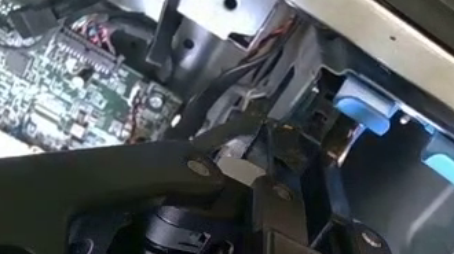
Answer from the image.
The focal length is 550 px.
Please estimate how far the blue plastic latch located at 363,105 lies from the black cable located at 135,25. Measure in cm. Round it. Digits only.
16
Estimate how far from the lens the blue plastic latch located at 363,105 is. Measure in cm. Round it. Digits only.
15
